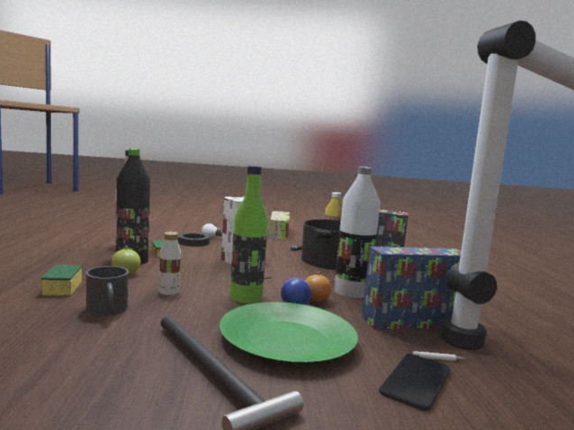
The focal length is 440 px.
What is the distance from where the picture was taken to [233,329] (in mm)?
801

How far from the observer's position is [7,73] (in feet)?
7.763

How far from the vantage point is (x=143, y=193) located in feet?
3.768

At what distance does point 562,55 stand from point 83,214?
5.497ft

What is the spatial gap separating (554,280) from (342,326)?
881 mm

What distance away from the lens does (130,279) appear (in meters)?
1.052

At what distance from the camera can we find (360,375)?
709 mm

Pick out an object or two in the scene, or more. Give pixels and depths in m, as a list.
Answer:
- box (408,287): 0.896 m
- phone (415,382): 0.691 m
- bottle (249,244): 0.949 m

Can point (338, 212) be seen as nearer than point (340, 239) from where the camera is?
No

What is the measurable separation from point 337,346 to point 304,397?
162 mm

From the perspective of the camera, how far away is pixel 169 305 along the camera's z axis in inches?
36.23

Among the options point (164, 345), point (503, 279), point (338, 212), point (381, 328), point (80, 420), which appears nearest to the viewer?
point (80, 420)

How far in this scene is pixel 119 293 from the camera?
846mm

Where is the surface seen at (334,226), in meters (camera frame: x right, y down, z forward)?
(0.154, 0.037, 1.463)

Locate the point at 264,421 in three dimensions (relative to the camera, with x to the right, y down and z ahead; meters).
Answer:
(-0.029, 0.258, 0.548)

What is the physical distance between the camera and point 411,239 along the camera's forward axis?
5.980ft

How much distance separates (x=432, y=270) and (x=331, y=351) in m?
0.287

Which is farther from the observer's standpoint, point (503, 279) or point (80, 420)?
point (503, 279)
